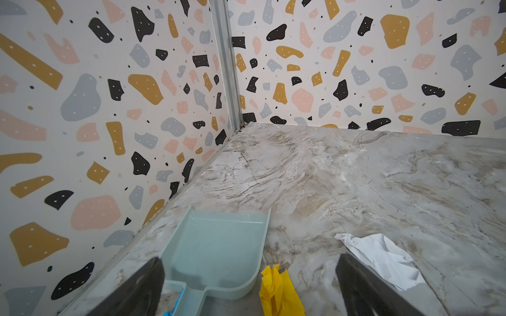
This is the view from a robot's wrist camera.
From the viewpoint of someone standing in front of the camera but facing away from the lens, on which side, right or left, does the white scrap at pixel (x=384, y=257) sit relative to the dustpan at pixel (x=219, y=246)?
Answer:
right
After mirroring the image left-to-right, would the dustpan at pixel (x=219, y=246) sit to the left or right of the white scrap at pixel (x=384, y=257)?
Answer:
right
